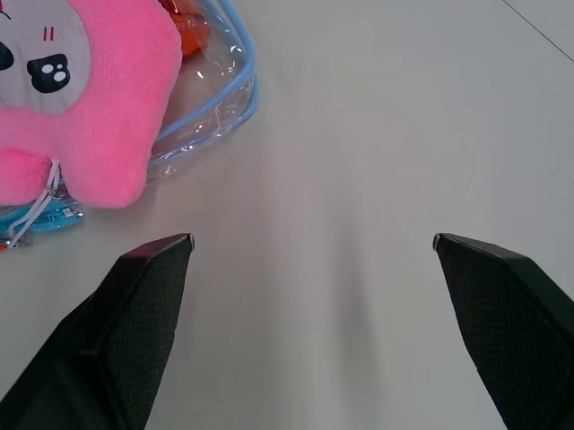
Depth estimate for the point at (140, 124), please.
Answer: 14.2 centimetres.
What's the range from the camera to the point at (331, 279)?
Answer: I'd estimate 16.8 centimetres.
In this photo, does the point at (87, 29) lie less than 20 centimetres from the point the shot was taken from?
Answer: yes
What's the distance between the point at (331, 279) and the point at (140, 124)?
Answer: Approximately 10.7 centimetres.
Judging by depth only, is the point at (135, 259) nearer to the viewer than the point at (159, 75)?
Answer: yes
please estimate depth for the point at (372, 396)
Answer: The depth is 14.7 centimetres.
